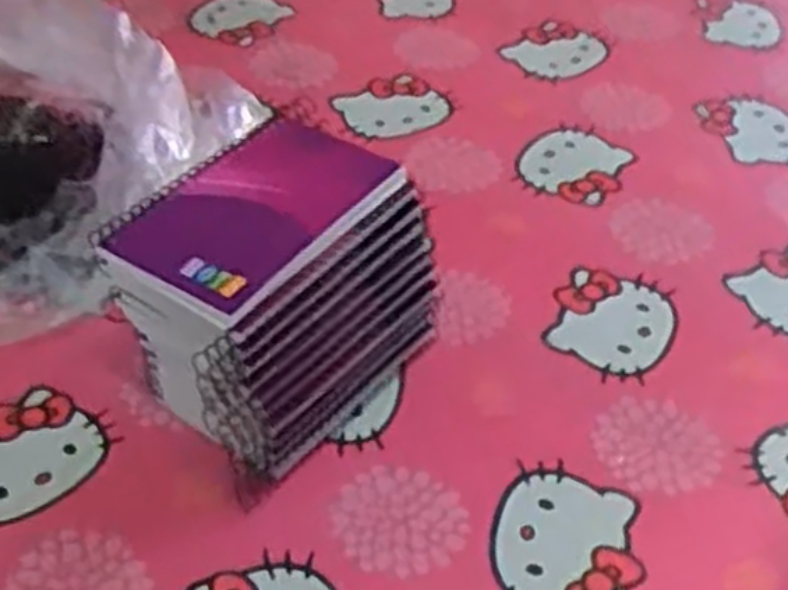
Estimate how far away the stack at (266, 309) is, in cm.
55.4
